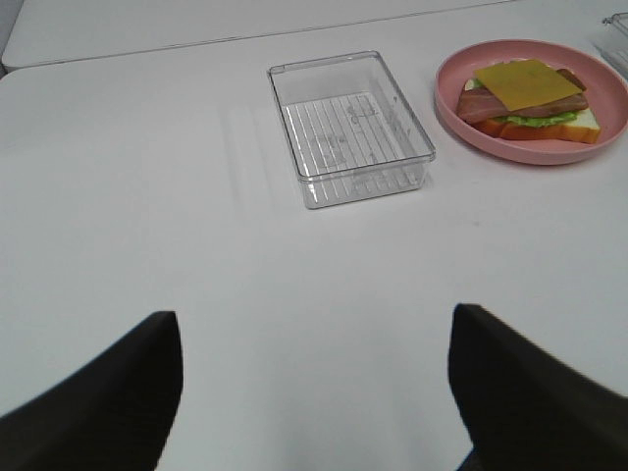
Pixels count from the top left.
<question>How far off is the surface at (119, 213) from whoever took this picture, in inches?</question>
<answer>19.0</answer>
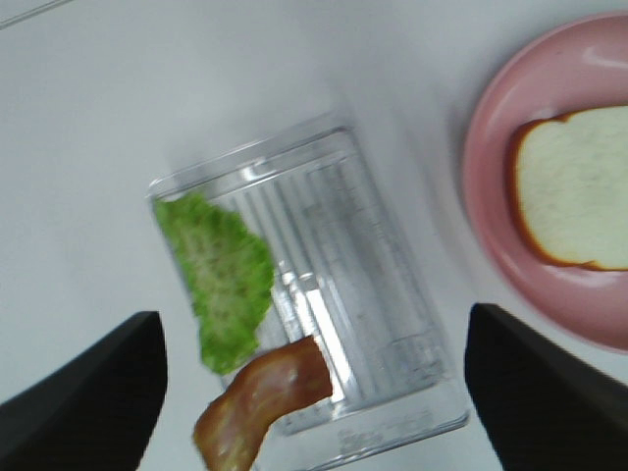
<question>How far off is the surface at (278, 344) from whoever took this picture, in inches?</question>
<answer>13.3</answer>
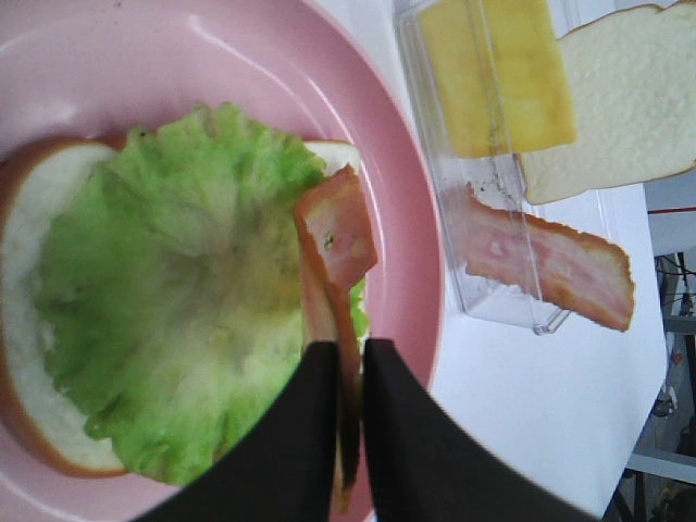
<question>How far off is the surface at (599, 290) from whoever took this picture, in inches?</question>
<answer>9.6</answer>
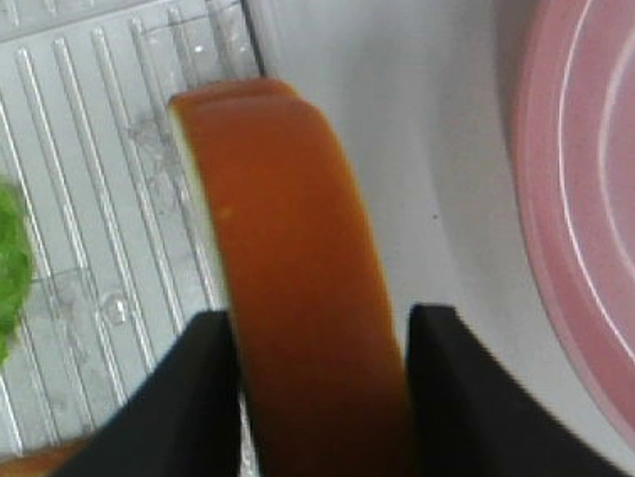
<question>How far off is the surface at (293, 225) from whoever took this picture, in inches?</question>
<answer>3.9</answer>
